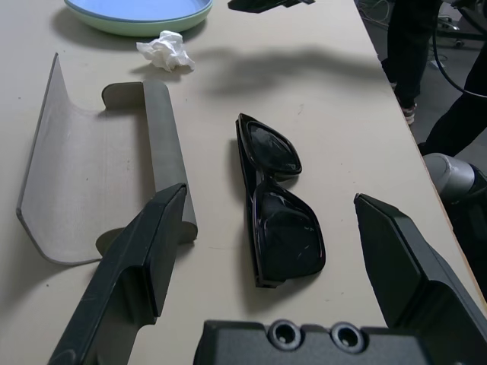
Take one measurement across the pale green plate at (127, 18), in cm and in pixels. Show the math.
Real size ≈ 15.3 cm
Endpoints: (78, 18), (205, 18)
Size in the image = 205 - 78 = 127 px
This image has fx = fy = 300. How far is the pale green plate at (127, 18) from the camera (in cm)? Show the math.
Distance from the camera = focal length × real size / size in the image = 300 × 15.3 / 127 = 36.1 cm
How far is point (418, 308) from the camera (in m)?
0.08
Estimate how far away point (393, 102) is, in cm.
32.9
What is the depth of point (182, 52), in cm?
32.7
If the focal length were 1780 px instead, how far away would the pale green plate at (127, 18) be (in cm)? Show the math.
Distance from the camera = focal length × real size / size in the image = 1780 × 15.3 / 127 = 214.4 cm
